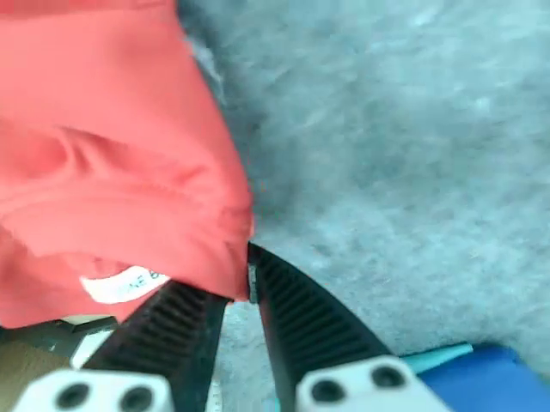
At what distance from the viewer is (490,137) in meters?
0.133

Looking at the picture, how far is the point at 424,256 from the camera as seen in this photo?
0.170 m

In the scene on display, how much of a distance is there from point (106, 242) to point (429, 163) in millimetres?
114

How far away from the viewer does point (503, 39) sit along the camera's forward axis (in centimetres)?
11.4

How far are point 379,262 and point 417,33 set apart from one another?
0.098 meters

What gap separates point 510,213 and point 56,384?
156 millimetres

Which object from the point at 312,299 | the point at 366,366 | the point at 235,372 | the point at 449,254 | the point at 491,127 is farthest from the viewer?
the point at 235,372

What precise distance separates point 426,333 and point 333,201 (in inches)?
3.88

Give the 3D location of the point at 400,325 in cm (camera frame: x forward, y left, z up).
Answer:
(20.2, -6.7, -6.5)

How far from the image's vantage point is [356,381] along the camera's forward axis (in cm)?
7.6

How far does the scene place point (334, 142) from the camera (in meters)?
0.142

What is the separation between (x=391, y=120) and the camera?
134mm

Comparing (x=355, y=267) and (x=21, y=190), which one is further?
(x=355, y=267)

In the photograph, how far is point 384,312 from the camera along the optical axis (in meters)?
0.197

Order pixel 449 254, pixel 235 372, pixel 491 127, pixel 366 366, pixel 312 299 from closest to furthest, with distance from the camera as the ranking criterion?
pixel 366 366 → pixel 312 299 → pixel 491 127 → pixel 449 254 → pixel 235 372

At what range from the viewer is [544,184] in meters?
0.141

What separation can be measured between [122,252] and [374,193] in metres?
0.094

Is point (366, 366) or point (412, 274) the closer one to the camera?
point (366, 366)

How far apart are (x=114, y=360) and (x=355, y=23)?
0.110 m

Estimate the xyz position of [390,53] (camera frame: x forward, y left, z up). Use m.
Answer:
(0.121, -0.037, 0.045)

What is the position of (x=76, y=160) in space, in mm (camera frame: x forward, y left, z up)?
(115, 57, 12)

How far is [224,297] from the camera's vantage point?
0.117 meters

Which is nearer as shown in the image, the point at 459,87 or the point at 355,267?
the point at 459,87
